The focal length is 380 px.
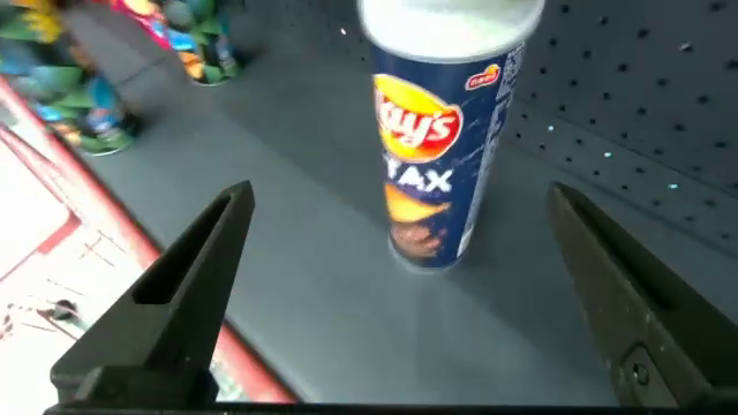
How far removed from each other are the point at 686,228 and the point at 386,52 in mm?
307

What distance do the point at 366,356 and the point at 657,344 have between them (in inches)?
8.80

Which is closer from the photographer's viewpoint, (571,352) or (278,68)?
(571,352)

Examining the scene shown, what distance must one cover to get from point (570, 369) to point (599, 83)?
207 millimetres

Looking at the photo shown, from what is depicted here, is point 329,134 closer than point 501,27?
No

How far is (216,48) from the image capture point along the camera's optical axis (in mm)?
419

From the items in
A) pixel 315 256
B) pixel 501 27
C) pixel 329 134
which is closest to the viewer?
pixel 501 27

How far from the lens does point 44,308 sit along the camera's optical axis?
1292 mm

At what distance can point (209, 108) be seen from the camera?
0.432m

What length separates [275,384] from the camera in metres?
0.267

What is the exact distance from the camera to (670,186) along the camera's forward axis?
0.961ft

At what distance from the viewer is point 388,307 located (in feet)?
0.955

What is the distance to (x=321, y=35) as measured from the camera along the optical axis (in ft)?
1.538

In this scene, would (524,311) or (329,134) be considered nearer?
(524,311)

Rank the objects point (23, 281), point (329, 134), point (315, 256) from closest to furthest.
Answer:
point (315, 256) < point (329, 134) < point (23, 281)

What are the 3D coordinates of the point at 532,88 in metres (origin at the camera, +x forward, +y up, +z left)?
(0.321, 0.103, -0.136)

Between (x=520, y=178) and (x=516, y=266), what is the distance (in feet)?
0.290

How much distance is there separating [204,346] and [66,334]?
155.5 centimetres

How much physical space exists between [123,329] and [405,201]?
0.547ft

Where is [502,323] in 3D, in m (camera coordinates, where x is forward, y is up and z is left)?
(0.279, -0.084, -0.096)

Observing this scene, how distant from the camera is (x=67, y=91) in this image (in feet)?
1.108

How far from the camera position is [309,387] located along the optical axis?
0.865 ft

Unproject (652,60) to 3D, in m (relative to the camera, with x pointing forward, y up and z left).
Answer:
(0.249, 0.098, -0.184)
